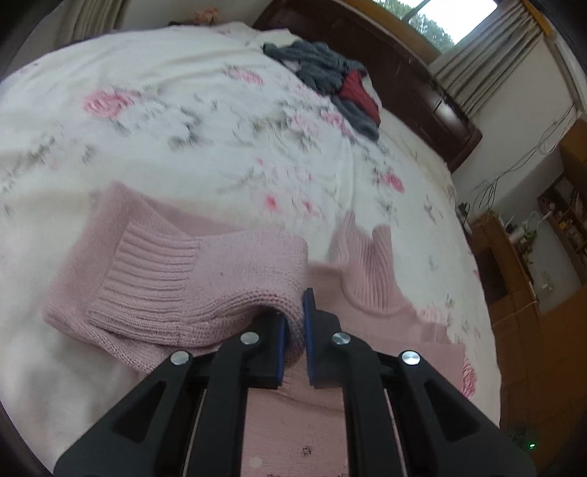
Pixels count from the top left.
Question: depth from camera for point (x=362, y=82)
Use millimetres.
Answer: Its depth is about 972 mm.

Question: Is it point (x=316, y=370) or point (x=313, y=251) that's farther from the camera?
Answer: Point (x=313, y=251) is farther.

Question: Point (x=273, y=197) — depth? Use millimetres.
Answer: It's 300 mm away.

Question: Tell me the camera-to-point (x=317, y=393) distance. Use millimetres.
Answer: That's 183 mm.

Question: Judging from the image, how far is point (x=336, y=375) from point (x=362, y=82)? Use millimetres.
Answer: It comes to 1344 mm.

